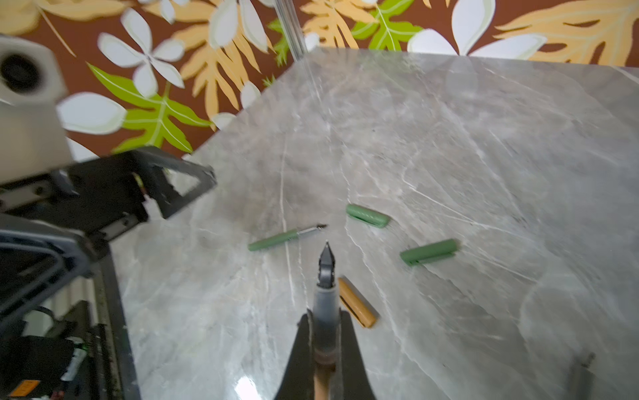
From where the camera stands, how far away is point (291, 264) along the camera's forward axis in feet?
0.997

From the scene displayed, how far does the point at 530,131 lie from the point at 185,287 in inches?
20.78

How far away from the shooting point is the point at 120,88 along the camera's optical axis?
0.470 metres

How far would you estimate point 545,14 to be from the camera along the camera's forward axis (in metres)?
0.324

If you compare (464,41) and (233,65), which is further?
(233,65)

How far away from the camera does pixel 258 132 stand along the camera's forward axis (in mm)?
514

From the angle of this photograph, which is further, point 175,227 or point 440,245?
point 175,227

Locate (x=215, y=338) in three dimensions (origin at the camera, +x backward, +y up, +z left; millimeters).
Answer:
(-282, -164, 131)

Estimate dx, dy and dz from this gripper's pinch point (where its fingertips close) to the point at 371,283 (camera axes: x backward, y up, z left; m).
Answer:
(-0.163, -0.040, -0.062)

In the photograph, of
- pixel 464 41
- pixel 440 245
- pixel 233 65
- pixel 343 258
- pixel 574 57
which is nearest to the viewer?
pixel 440 245

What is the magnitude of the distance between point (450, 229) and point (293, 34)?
0.675 meters

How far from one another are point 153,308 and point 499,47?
0.687 m

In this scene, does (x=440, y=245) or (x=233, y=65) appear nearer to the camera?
(x=440, y=245)

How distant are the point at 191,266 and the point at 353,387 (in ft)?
1.225

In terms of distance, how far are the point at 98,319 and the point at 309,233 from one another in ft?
1.213

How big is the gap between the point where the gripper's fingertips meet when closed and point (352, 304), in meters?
0.162

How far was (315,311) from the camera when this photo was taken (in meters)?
0.085

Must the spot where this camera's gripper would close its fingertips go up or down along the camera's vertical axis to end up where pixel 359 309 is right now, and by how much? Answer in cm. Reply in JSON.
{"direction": "down", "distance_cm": 5.9}

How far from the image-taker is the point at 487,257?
23.4cm

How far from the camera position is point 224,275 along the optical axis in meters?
0.331

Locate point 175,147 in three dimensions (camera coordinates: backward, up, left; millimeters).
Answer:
(-586, 127, 375)

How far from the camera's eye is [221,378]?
25.5 centimetres

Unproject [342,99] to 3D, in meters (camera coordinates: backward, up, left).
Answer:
(-0.476, 0.197, -0.050)

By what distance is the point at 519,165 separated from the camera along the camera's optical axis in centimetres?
27.6

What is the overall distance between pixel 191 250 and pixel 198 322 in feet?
0.393

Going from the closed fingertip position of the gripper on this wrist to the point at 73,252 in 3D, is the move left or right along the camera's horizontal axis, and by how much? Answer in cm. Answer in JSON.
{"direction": "left", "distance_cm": 11.2}

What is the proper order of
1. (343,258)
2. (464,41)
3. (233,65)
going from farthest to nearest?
(233,65)
(464,41)
(343,258)
